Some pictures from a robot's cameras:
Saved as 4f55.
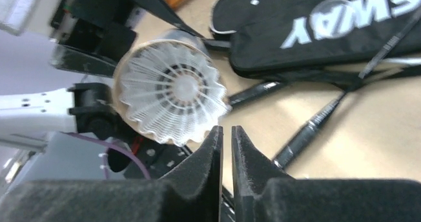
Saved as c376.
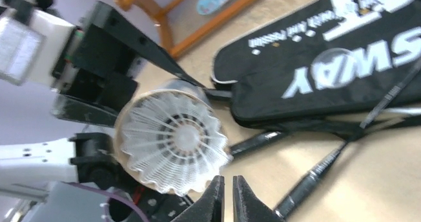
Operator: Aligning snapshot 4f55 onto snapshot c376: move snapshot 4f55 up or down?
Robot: down
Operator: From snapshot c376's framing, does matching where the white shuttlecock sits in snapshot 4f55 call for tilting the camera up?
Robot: no
